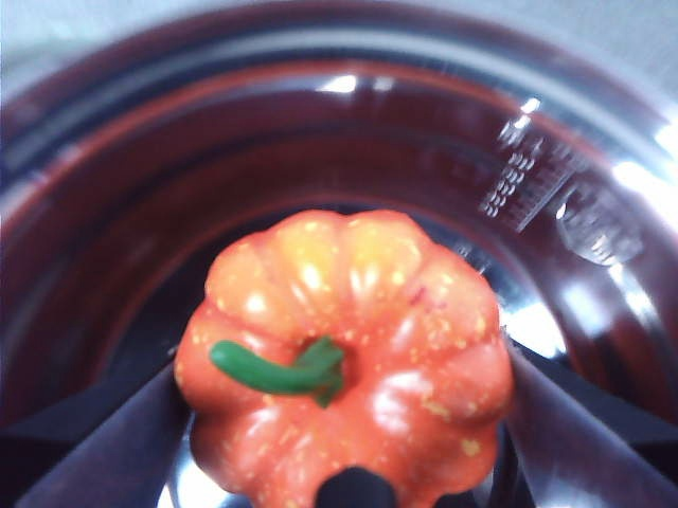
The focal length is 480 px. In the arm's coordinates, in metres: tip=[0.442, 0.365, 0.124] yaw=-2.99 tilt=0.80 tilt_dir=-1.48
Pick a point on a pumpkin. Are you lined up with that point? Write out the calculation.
Pumpkin: at (350, 350)
Spot straight below the gripper: (347, 344)
Gap right in the image ≈ -0.001 m
Gap up in the image ≈ -0.009 m
Image right, in the arm's axes = (cos(yaw), sin(yaw)) = (cos(-2.99), sin(-2.99)) = (-0.989, -0.151)
Image up, in the arm's axes = (-sin(yaw), cos(yaw)) = (0.151, -0.989)
Move = gap right × image right + gap up × image up = -0.001 × (-0.989, -0.151) + (-0.009) × (0.151, -0.989) = (0.000, 0.009) m
New position = tip + move = (0.442, 0.365) + (0.000, 0.009) = (0.442, 0.374) m
Length of the move = √(0.000² + 0.009²) = 0.009 m
Lined up (within 0.02 m)? 0.009 < 0.02, so yes
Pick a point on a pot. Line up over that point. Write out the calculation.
Pot: at (319, 118)
Spot straight below the gripper: (347, 344)
Gap right in the image ≈ -0.010 m
Gap up in the image ≈ 0.081 m
Image right, in the arm's axes = (cos(yaw), sin(yaw)) = (cos(-2.99), sin(-2.99)) = (-0.989, -0.151)
Image up, in the arm's axes = (-sin(yaw), cos(yaw)) = (0.151, -0.989)
Move = gap right × image right + gap up × image up = -0.010 × (-0.989, -0.151) + 0.081 × (0.151, -0.989) = (0.022, -0.079) m
New position = tip + move = (0.442, 0.365) + (0.022, -0.079) = (0.464, 0.286) m
Length of the move = √(0.022² + (-0.079)²) = 0.082 m
Lined up before moving (within 0.02 m)? 0.082 ≥ 0.02, so no
